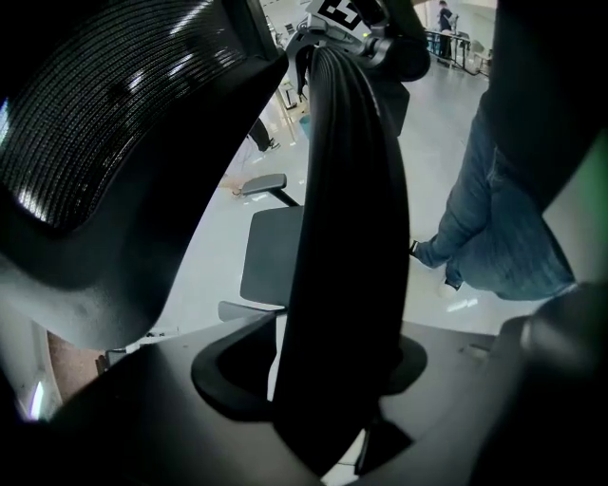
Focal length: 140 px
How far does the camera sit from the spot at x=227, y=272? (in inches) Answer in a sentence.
In this image, the depth of the spot at x=227, y=272 is roughly 55.0 inches.
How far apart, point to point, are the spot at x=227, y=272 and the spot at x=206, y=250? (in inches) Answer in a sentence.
distance from the spot at x=227, y=272 to the spot at x=206, y=250 is roughly 22.5 inches
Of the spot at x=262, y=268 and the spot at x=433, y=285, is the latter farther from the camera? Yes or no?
Yes
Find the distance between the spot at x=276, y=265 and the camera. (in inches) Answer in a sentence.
The spot at x=276, y=265 lies at roughly 25.4 inches from the camera.
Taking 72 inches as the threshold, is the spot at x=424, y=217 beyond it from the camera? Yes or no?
No
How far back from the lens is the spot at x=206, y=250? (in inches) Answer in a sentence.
The camera is separated from the spot at x=206, y=250 by 65.0 inches.
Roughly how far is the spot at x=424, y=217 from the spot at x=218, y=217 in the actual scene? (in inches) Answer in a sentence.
Taking depth into account, the spot at x=424, y=217 and the spot at x=218, y=217 are 90.2 inches apart.
